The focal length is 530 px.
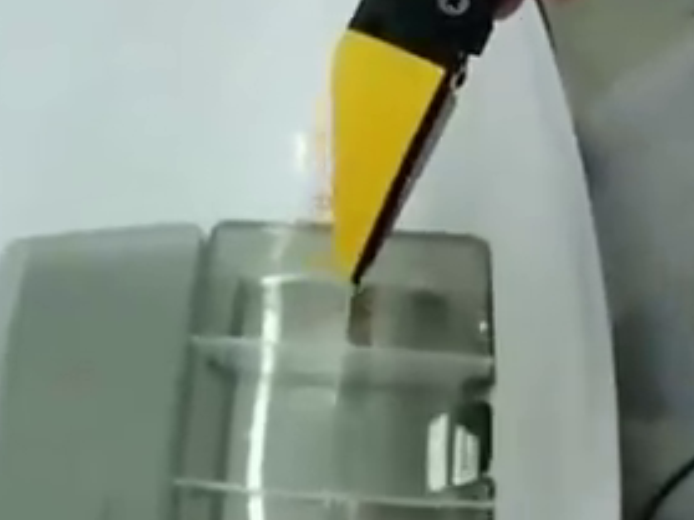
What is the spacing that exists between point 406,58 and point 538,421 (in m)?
0.194

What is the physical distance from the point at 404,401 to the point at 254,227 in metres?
0.101

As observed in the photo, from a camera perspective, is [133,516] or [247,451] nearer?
[133,516]

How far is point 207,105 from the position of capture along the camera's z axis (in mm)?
308

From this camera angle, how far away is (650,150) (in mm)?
271

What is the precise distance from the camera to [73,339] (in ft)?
0.732

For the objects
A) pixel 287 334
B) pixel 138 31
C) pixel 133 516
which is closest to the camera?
pixel 133 516

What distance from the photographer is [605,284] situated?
28.8cm

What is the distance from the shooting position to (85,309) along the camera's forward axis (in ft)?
0.753

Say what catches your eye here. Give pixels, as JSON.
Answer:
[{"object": "clear plastic compartment box", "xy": [451, 314]}]

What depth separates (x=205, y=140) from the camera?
29.5 cm

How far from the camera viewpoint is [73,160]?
289 mm

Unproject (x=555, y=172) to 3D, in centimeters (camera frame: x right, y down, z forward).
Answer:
(12.4, -5.6, 29.8)

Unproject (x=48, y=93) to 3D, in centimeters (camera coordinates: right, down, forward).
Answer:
(-20.6, -12.6, 31.7)

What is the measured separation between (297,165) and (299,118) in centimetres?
3.6

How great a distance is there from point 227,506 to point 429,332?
0.123 metres

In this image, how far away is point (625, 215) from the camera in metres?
0.286

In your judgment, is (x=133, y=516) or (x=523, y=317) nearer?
(x=133, y=516)
